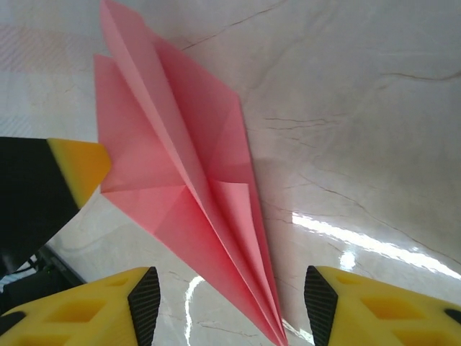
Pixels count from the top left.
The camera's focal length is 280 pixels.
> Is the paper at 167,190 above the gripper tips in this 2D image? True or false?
True
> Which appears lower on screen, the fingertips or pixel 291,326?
Pixel 291,326
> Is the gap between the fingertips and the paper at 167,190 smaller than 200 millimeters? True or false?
True
